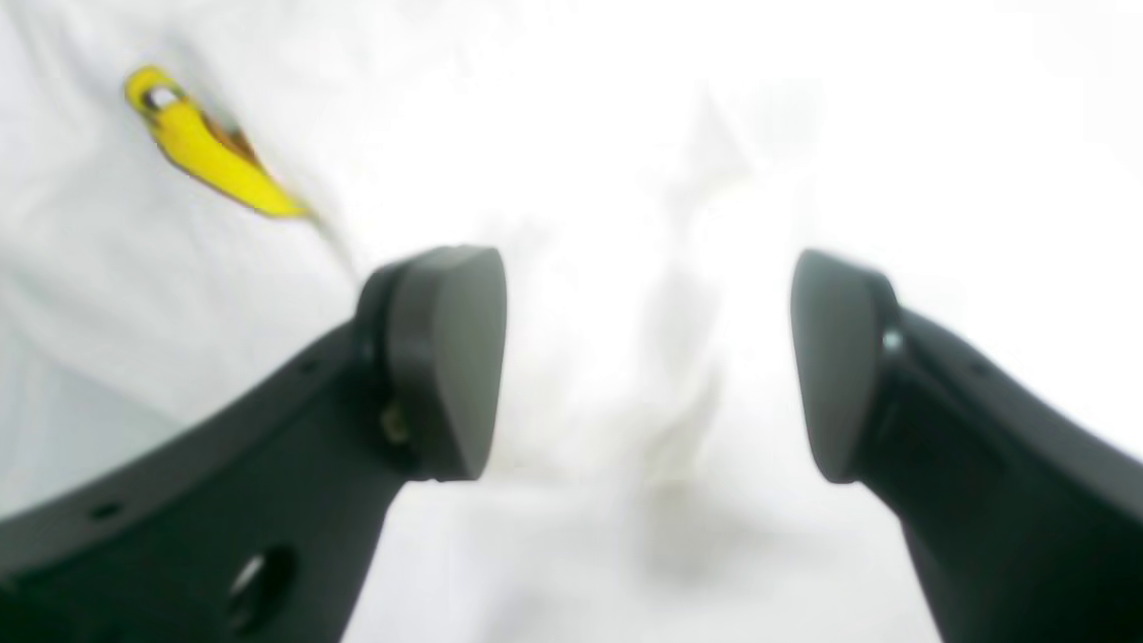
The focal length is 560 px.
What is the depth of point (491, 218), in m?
0.190
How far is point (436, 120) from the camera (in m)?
0.188
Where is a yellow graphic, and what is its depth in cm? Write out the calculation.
Position in the image: (203, 147)
Edge pixels: (194, 177), (232, 129)
Span in pixels = sqrt((232 - 194)**2 + (177 - 129)**2) = 61 px
Physical span ~ 2.2 cm
Distance = focal length * physical span / span in pixels = 560 * 2.2 / 61 = 20.2 cm
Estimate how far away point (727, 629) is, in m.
0.191
